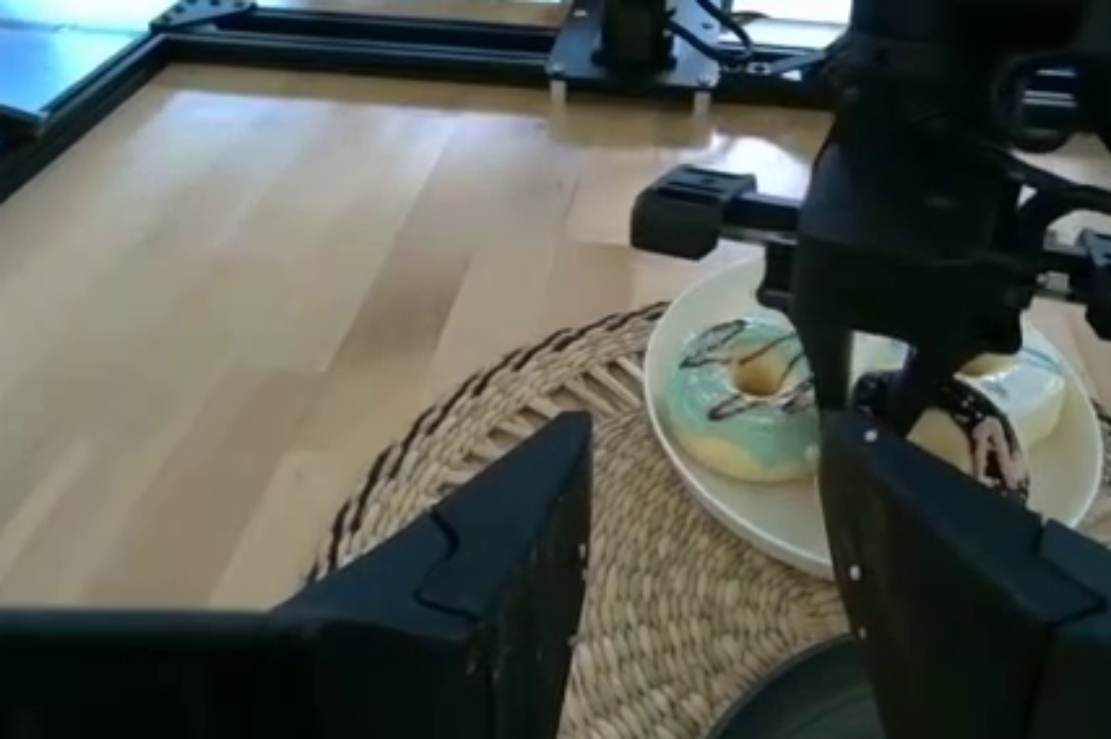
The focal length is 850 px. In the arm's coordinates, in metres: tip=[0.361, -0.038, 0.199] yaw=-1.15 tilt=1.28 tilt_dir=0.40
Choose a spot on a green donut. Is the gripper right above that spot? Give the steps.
Green donut: at (737, 409)
Spot straight below the gripper: below the image
Error right in the image ≈ 0.040 m
Error up in the image ≈ 0.175 m
Image right, in the arm's axes = (cos(yaw), sin(yaw)) = (cos(-1.15), sin(-1.15)) = (0.408, -0.913)
Image up, in the arm's axes = (-sin(yaw), cos(yaw)) = (0.913, 0.408)
Move = error right × image right + error up × image up = 0.040 × (0.408, -0.913) + 0.175 × (0.913, 0.408) = (0.176, 0.035) m
Target = tip + move = (0.361, -0.038) + (0.176, 0.035) = (0.537, -0.003) m
Length of the move = √(0.176² + 0.035²) = 0.179 m
Lined up (within 0.02 m)? 0.179 ≥ 0.02, so no
